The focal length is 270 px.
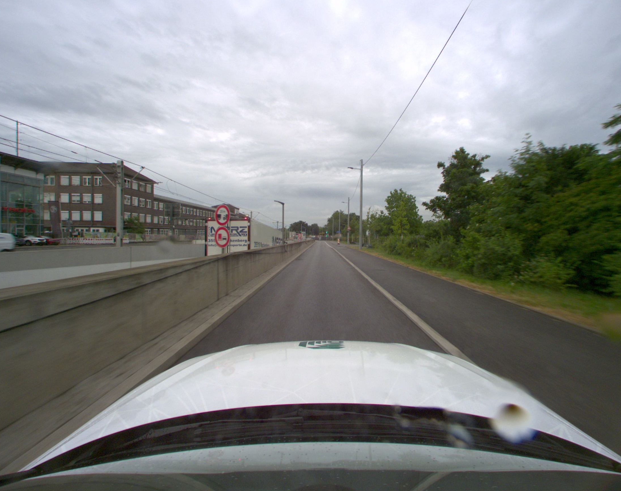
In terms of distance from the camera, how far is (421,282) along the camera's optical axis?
340 inches

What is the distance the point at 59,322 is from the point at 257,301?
4.25 metres

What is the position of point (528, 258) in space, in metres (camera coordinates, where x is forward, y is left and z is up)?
(10.20, -8.32, -0.48)

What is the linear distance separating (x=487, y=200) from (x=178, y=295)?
1571 centimetres

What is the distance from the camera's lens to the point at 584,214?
786 centimetres

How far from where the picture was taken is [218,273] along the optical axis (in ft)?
21.1

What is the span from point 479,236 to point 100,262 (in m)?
18.7

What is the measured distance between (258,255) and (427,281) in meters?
5.95

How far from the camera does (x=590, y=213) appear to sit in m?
7.87

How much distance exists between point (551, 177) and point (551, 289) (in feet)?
18.5

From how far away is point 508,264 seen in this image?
364 inches

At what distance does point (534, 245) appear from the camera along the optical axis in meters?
9.91

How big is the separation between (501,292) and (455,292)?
1.11 metres

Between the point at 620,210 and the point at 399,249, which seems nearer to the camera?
the point at 620,210

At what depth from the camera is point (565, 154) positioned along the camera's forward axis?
11892mm

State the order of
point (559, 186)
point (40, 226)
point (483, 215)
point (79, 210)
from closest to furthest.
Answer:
point (559, 186) → point (483, 215) → point (40, 226) → point (79, 210)

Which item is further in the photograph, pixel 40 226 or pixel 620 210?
pixel 40 226

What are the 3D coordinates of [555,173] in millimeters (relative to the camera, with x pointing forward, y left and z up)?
(10514, -9757, 2822)

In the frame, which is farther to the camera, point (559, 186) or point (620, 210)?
point (559, 186)

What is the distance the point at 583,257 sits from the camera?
303 inches

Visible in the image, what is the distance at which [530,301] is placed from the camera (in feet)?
19.2

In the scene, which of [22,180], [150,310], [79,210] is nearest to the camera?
[150,310]

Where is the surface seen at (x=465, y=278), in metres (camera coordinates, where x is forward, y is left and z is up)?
(9.55, -5.47, -1.14)
